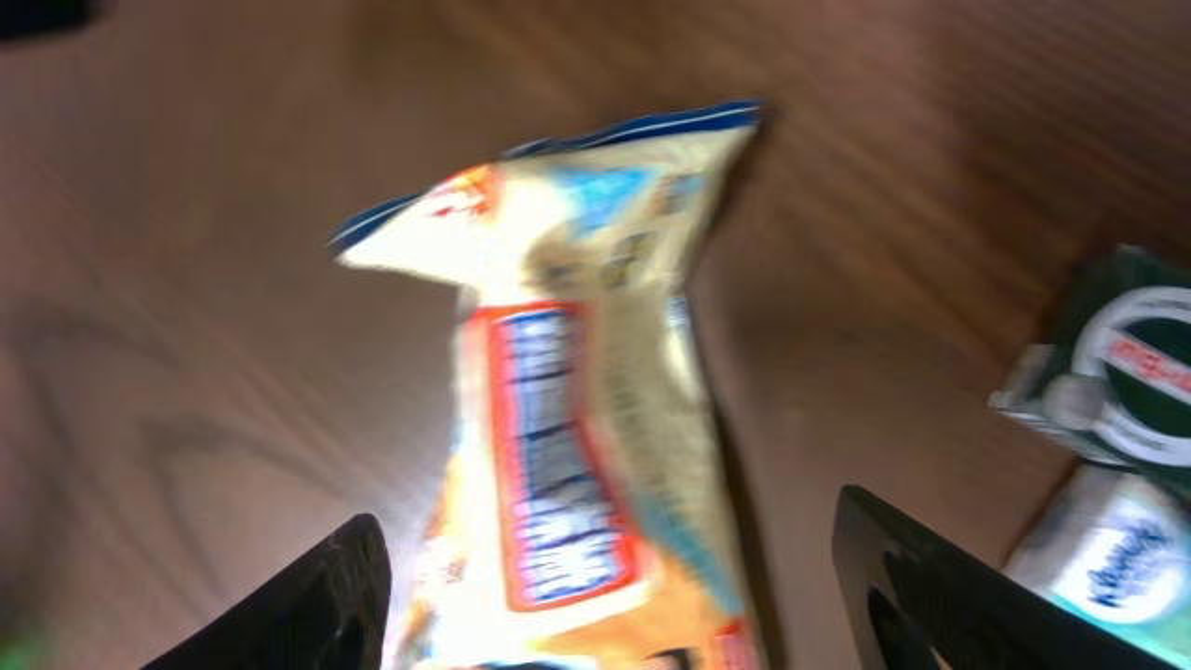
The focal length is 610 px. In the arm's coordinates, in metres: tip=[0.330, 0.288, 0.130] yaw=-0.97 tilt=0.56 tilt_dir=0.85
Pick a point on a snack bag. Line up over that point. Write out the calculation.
Snack bag: pixel (551, 549)
Where the gripper would land: (646, 465)
Offset right in the image ≈ -0.020 m
Offset up in the image ≈ -0.015 m
Image right, in the arm's axes = (cos(yaw), sin(yaw)) = (cos(-0.97), sin(-0.97)) = (0.565, -0.825)
Image up, in the arm's axes = (-sin(yaw), cos(yaw)) = (0.825, 0.565)
Move = offset right × image right + offset up × image up = -0.020 × (0.565, -0.825) + (-0.015) × (0.825, 0.565) = (-0.024, 0.008) m
Target = tip + move = (0.330, 0.288) + (-0.024, 0.008) = (0.306, 0.296) m
Distance to move = √((-0.024)² + 0.008²) = 0.025 m
Lined up before moving (within 0.02 m)? 0.025 ≥ 0.02, so no
